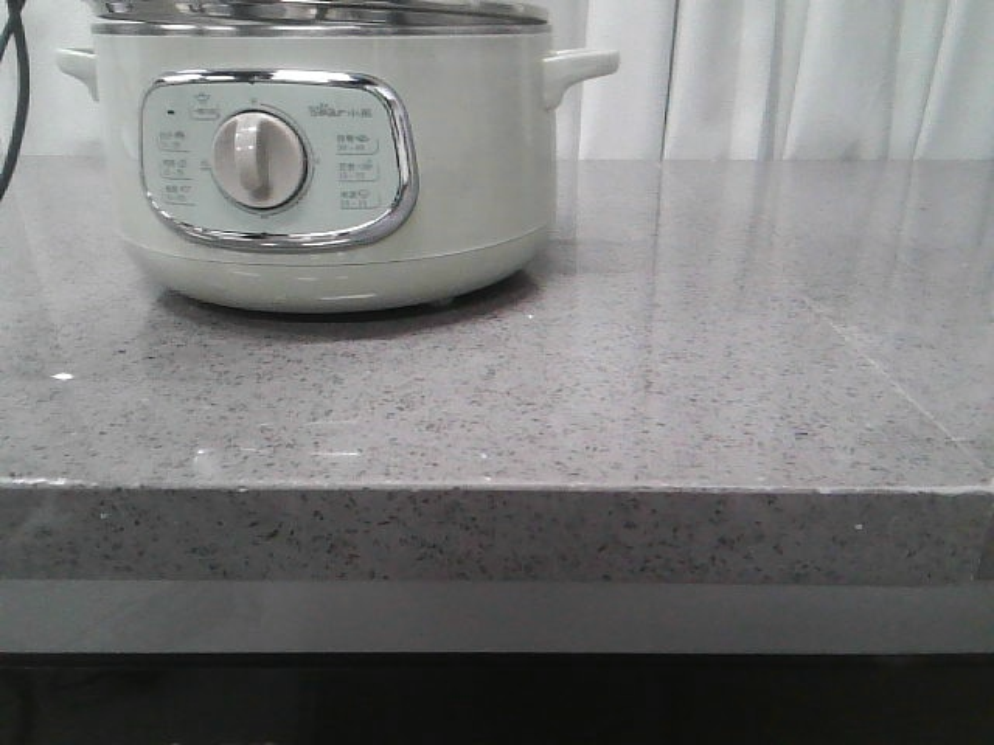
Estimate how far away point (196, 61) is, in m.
0.318
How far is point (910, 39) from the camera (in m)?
0.819
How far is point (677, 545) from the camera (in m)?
0.259
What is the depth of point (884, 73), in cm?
81.8
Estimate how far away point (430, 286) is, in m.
0.363
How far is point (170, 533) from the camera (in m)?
0.260
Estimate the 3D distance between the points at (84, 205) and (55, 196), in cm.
3.5
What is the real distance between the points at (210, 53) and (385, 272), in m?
0.114
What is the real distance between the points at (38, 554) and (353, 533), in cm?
11.0
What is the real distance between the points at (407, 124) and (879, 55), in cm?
68.5
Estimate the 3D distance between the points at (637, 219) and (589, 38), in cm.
19.6
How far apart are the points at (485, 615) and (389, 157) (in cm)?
19.2
